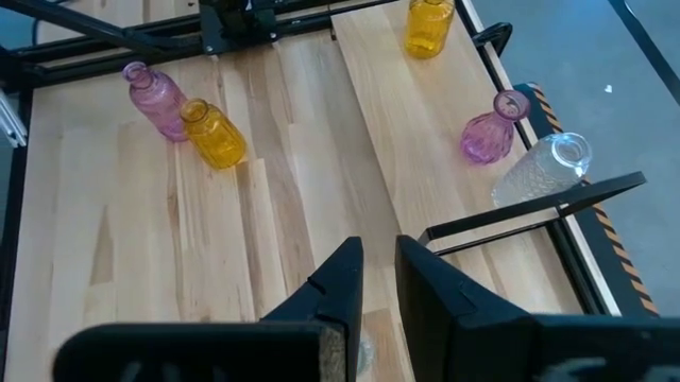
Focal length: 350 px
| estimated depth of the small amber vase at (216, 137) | 453 mm |
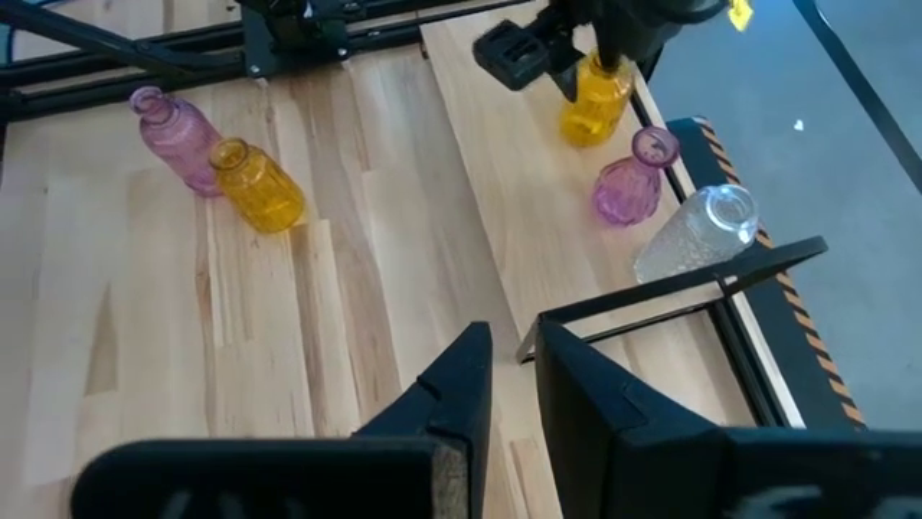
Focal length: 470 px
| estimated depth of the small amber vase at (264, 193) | 455 mm |
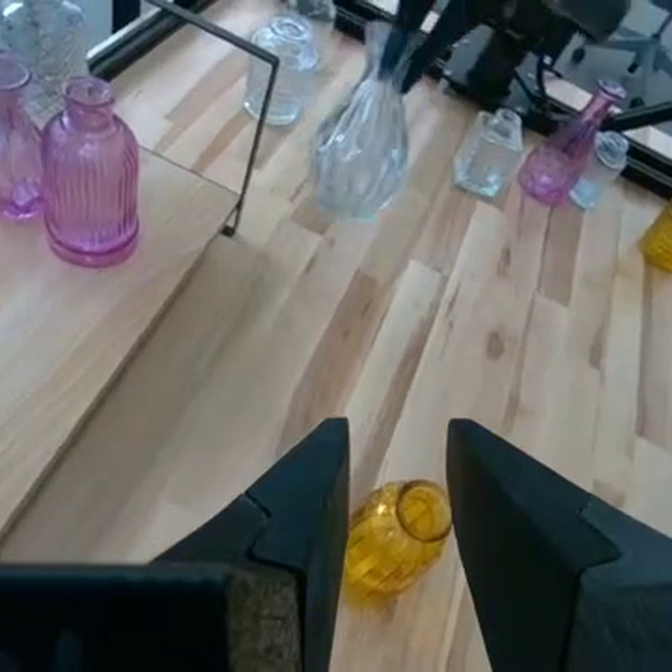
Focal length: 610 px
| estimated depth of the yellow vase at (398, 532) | 339 mm |
